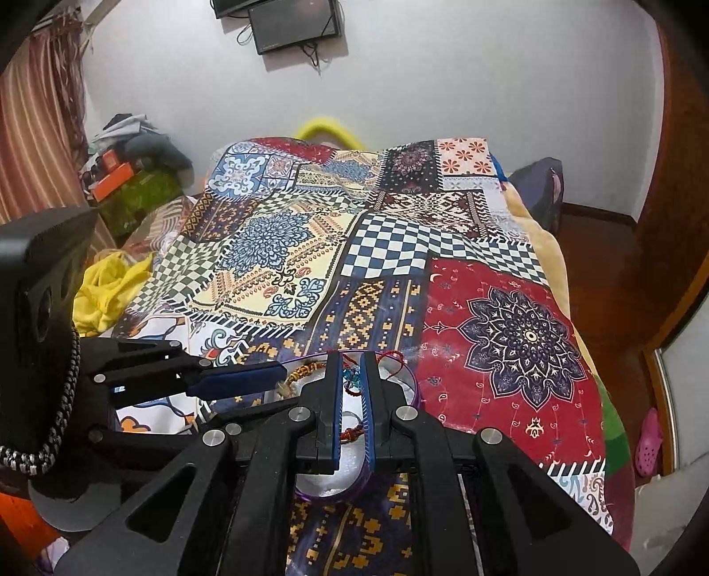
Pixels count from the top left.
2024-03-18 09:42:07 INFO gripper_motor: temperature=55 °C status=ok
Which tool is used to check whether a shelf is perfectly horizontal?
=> A spirit level.
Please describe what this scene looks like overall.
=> A black two-jawed gripper reaches over a surface covered with a colourful patchwork-patterned cloth, in a room with pale walls. Between and behind the jaws is a round container with a purple rim and some cords or bracelets in it. Striped curtains and a pile of belongings are on the left, and a reddish-brown floor is on the right.
If I'm looking through this camera, how far away is point column 185, row 428 in cm? Round it.
=> 18
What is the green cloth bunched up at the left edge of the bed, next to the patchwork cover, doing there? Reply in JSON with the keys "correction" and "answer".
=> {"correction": "The bunched-up cloth at the left edge is yellow, not green.", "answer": "It is lying crumpled beside the patchwork cover; the photo doesn't show why it is there."}
The tin at column 411, row 385 — depth in cm? Round it.
=> 15
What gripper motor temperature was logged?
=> The logged gripper motor temperature was 55 °C.
